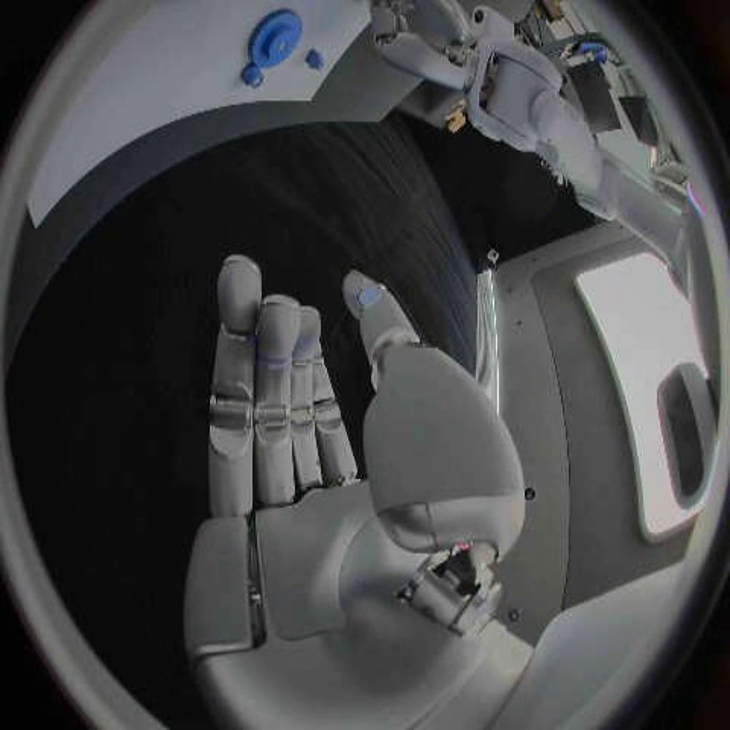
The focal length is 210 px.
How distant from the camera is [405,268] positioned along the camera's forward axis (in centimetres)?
117.0
